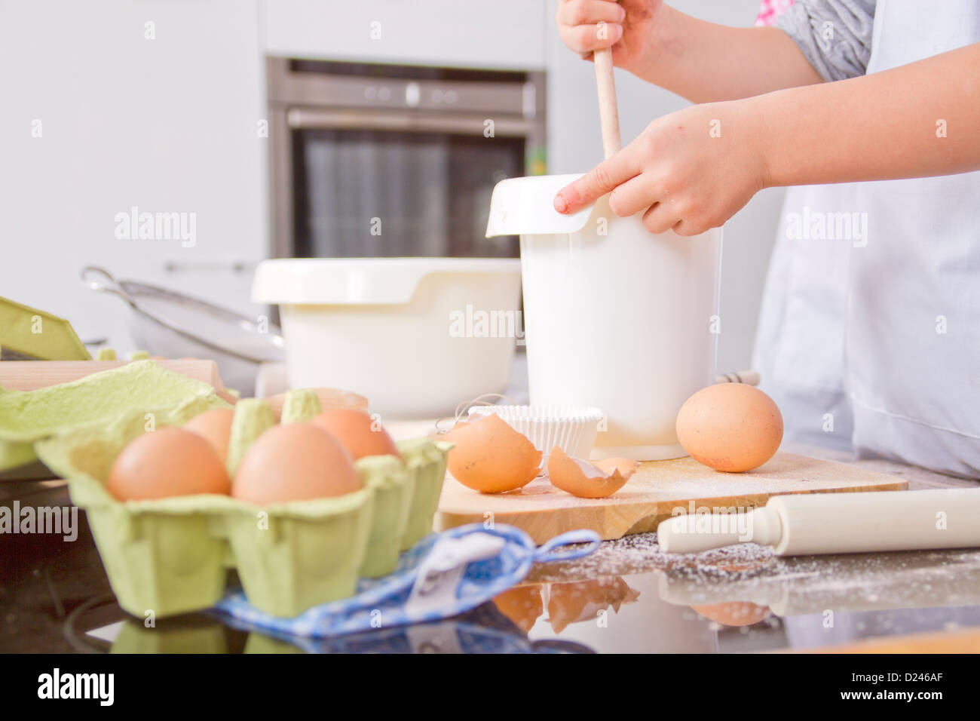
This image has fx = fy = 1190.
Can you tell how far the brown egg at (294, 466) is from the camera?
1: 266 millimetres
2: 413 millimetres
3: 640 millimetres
2: 413 millimetres
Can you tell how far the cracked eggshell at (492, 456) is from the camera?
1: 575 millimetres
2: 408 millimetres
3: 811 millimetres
1: 575 millimetres
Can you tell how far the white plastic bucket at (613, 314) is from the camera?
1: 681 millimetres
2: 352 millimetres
1: 681 millimetres
